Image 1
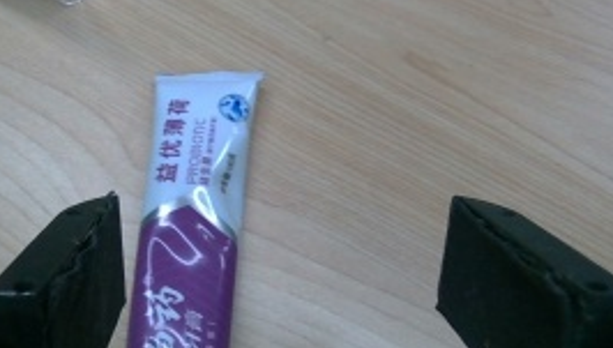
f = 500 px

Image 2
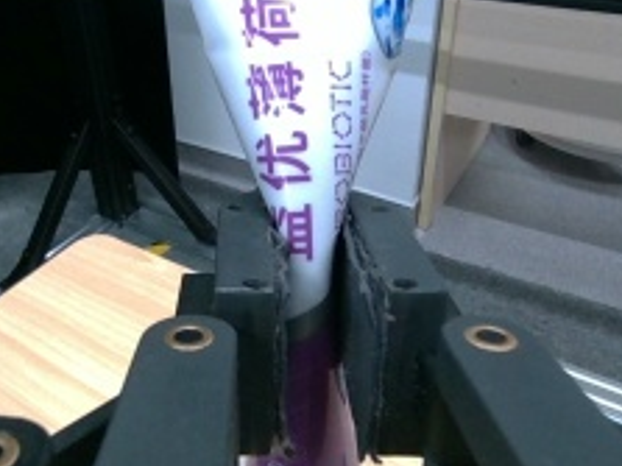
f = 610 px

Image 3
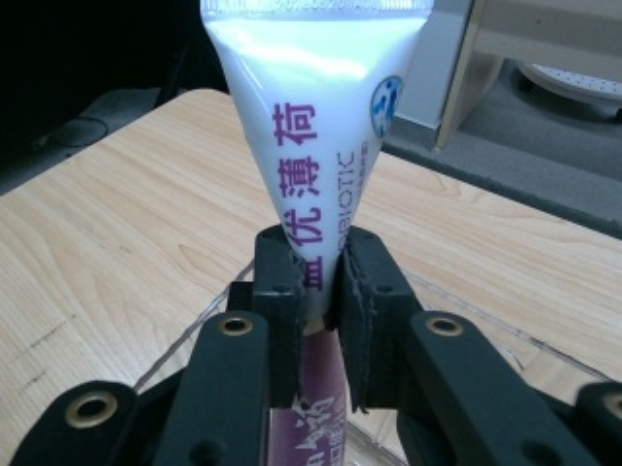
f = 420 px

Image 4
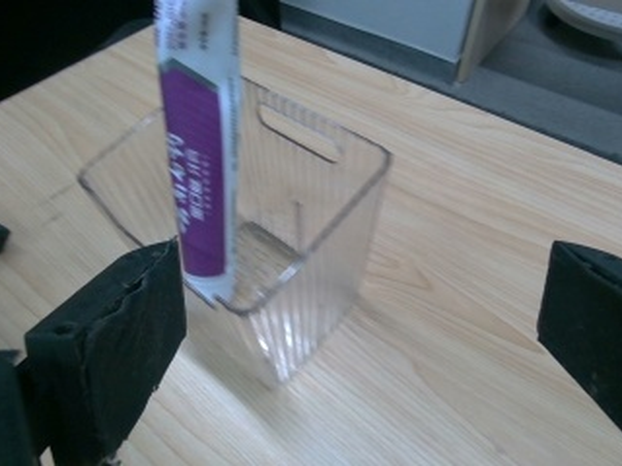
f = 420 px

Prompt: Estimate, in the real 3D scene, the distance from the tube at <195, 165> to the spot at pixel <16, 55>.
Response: My estimate is 143.8 cm.

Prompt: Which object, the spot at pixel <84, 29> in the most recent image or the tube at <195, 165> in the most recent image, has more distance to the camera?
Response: The spot at pixel <84, 29> in the most recent image is more distant.

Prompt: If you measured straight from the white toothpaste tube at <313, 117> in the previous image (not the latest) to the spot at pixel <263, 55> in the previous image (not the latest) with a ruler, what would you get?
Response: approx 1.4 cm

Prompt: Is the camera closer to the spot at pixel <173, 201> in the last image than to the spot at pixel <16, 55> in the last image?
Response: yes

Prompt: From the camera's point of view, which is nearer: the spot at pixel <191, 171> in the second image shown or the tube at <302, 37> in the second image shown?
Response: The nearer one is the tube at <302, 37> in the second image shown.

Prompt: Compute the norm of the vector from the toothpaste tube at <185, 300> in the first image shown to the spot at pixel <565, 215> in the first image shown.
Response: Best guess: 15.3 cm.

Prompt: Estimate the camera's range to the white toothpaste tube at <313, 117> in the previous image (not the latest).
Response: It's about 7.9 cm away.

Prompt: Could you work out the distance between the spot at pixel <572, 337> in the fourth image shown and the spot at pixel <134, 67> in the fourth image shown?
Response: Around 45.7 cm.

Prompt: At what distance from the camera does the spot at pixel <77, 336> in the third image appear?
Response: Estimated at 23.8 cm.

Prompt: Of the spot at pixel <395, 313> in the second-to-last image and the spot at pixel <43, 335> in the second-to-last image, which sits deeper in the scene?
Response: The spot at pixel <43, 335> in the second-to-last image.

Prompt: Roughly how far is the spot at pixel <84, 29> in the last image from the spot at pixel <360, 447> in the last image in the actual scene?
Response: 159.1 cm or so.

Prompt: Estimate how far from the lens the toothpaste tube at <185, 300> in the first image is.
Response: 16.0 cm or so.

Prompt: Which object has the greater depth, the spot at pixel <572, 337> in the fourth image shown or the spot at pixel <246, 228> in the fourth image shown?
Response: The spot at pixel <246, 228> in the fourth image shown is the farther one.

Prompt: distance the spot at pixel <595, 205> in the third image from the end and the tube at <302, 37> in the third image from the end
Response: The distance is about 171.1 cm.

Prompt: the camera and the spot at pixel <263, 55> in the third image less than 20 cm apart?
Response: yes

